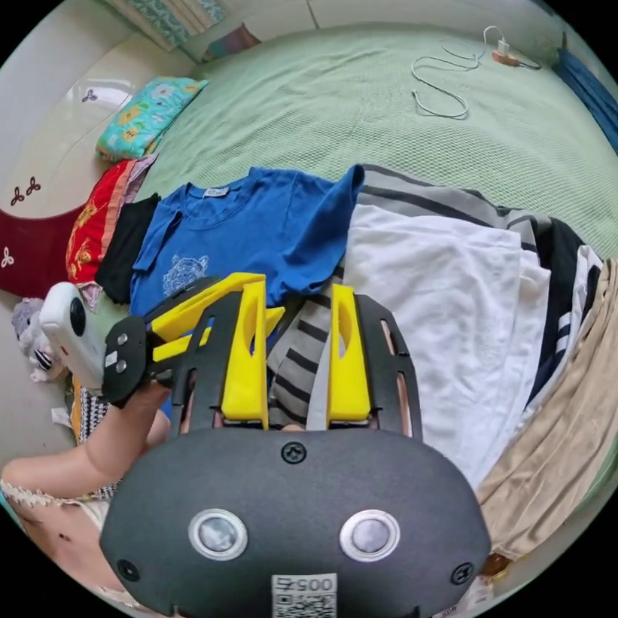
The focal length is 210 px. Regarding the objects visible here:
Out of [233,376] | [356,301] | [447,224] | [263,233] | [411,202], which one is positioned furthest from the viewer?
[263,233]

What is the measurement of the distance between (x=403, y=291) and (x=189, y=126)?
2.886 feet

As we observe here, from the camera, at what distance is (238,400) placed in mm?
64

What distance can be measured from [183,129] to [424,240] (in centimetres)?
89.8

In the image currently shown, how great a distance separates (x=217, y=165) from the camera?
376 millimetres

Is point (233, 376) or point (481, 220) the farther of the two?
point (481, 220)

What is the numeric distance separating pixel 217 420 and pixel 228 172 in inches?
18.07

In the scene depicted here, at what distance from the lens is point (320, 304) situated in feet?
0.748

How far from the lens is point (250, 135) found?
0.356 m

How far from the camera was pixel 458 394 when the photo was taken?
0.490 ft

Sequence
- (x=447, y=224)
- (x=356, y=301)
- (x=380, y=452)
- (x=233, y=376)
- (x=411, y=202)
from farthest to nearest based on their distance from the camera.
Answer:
(x=411, y=202) > (x=447, y=224) > (x=356, y=301) > (x=233, y=376) > (x=380, y=452)

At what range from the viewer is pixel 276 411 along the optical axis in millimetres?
248

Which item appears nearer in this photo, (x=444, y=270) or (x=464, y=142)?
(x=444, y=270)

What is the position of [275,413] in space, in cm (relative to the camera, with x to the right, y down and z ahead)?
(-4.1, 13.3, 24.9)

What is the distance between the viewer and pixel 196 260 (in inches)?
13.70

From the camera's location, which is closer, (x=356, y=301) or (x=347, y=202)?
(x=356, y=301)

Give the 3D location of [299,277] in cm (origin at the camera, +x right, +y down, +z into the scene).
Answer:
(-1.1, -3.7, 24.3)

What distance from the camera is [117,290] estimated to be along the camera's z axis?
42.7 centimetres

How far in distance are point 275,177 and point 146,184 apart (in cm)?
60.5

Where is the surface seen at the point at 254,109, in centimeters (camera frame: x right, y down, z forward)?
(-14.0, -51.0, 38.0)

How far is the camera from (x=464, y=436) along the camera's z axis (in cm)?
13.5

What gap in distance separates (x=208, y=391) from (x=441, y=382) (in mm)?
184

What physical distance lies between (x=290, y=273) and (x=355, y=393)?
205mm
